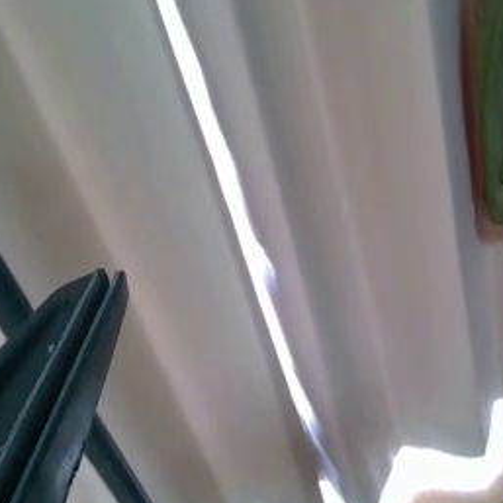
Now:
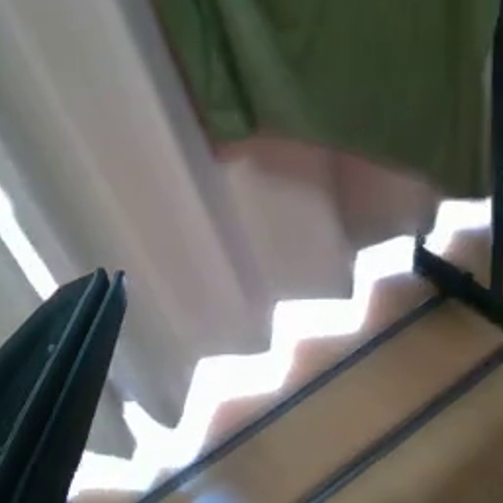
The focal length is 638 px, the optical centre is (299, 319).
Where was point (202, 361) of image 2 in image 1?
[404, 449]
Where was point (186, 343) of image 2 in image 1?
[397, 428]
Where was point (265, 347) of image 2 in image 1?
[481, 449]
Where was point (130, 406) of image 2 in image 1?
[328, 487]
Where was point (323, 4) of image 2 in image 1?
out of view
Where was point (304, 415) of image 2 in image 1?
out of view
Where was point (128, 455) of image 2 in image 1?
out of view
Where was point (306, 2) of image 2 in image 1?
out of view
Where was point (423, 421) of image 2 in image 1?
out of view
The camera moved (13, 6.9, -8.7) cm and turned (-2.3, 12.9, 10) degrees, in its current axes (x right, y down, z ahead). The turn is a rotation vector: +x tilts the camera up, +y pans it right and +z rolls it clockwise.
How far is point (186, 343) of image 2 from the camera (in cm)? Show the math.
Match in image 1: (397, 428)
Lens distortion: small
Without the rotation = (397, 428) rotated by (2.3, -12.9, -10) degrees = (268, 395)
Parallax in x = 268 - 186 = 82 px
Pixels from centre = 268 - 299 = -31 px
Depth = (focal length * move right - pixels from centre * move ahead) / parallax = (638 * 13 - (-31) * (-8.7)) / 82 = (8294 - 269.7) / 82 = 8024.3 / 82 = 97.9 cm
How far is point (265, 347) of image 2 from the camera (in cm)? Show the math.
Match in image 1: (481, 449)
Lens distortion: small
Without the rotation = (481, 449) rotated by (2.3, -12.9, -10) degrees = (349, 398)
Parallax in x = 349 - 265 = 84 px
Pixels from centre = 349 - 299 = 50 px
Depth = (focal length * move right - pixels from centre * move ahead) / parallax = (638 * 13 - 50 * (-8.7)) / 84 = (8294 - (-435)) / 84 = 8729 / 84 = 103.9 cm
